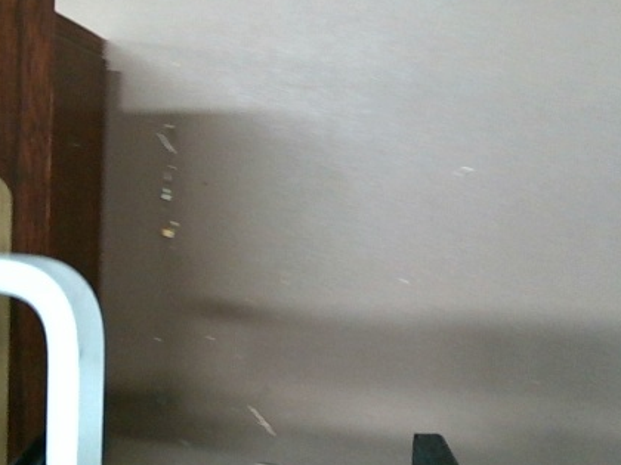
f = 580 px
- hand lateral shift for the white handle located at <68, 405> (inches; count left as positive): 1.5
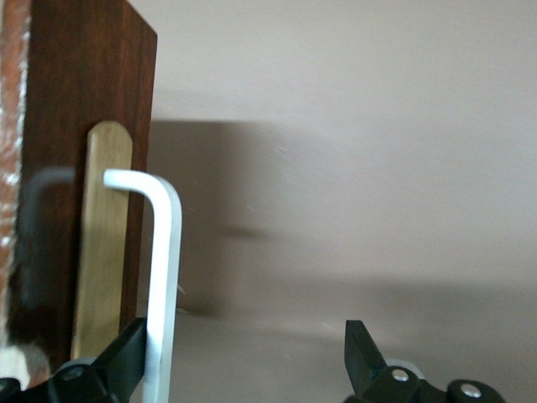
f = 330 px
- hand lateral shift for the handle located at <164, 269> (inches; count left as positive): 1.3
